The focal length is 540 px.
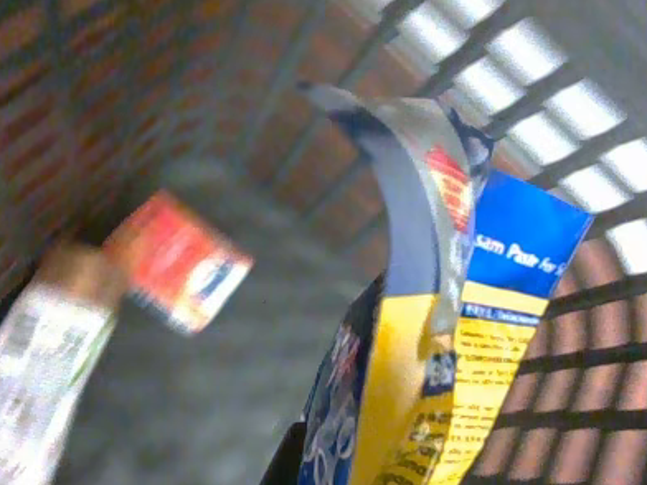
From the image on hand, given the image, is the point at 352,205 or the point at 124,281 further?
the point at 352,205

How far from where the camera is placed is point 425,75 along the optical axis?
0.852 feet

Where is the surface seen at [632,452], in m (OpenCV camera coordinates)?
(0.123, 0.084, 0.208)

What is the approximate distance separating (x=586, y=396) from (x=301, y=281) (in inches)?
7.69

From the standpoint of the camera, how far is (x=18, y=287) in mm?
286

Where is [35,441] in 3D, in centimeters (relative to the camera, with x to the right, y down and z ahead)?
(-13.9, 9.6, 25.4)

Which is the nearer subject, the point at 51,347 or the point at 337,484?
the point at 337,484

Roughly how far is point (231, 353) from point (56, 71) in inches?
7.98

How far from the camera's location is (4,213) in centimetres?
22.4

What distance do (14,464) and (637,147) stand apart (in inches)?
12.59

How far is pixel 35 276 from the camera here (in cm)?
28.1

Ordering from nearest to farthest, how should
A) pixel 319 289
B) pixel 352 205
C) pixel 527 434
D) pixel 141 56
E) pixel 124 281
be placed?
pixel 141 56 → pixel 527 434 → pixel 124 281 → pixel 352 205 → pixel 319 289

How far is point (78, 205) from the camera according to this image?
0.916 feet

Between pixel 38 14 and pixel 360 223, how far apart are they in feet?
0.753

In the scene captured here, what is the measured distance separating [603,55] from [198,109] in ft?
0.692

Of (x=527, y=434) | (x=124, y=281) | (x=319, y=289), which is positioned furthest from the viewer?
(x=319, y=289)

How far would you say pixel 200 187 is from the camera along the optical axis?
36.5cm

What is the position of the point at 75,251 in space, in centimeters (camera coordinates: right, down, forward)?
(-13.2, 0.5, 28.5)

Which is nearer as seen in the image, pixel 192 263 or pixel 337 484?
pixel 337 484

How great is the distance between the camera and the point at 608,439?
0.221 meters

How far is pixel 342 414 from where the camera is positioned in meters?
0.071

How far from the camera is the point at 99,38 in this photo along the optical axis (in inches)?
7.81

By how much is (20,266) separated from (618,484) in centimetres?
28.9
